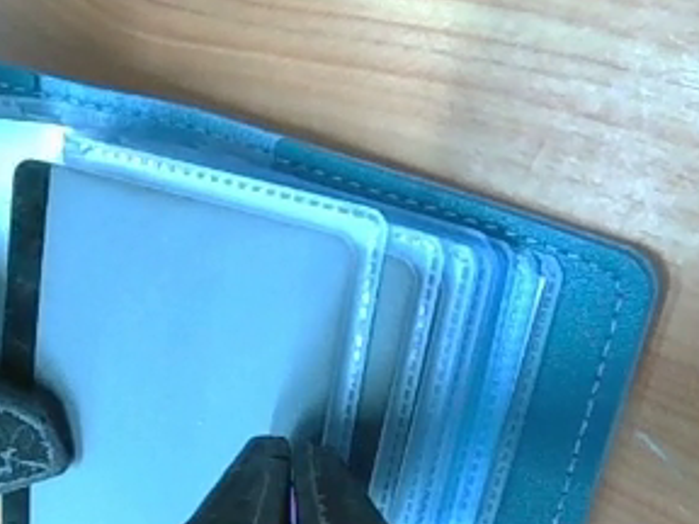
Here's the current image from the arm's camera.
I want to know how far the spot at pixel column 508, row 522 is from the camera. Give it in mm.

145

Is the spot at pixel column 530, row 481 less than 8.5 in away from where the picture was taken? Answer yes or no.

yes

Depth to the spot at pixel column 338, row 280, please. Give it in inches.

5.6

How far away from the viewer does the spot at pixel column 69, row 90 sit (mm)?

162

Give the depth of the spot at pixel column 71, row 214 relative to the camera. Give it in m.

0.154

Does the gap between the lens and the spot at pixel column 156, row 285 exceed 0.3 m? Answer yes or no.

no

